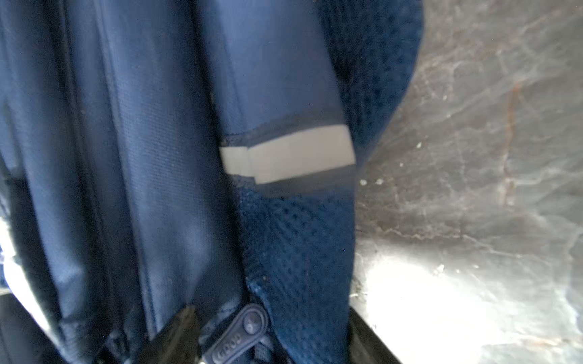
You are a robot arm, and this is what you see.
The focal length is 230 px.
Taking depth into account, the point at (456,209) and the point at (437,343) are 0.065 meters apart.
The point at (488,29) appears at a camera distance of 0.093 meters.
The point at (166,302) has a depth from the camera of 0.077 meters.
Checking the point at (437,343) against the point at (40,133), the one with less depth is the point at (40,133).
The distance from the camera to the point at (489,278) is 0.105 meters.
